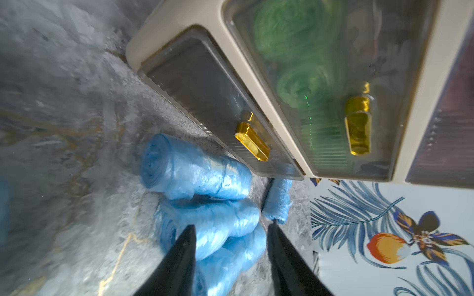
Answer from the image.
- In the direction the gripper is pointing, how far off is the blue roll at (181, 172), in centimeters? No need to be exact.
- Around 3 cm
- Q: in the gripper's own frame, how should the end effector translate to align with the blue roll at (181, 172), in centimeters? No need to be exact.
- Left by 4 cm, up by 2 cm
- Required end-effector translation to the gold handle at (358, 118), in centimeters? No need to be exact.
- Right by 7 cm, up by 6 cm, forward by 3 cm
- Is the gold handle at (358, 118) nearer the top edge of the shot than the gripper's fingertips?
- Yes
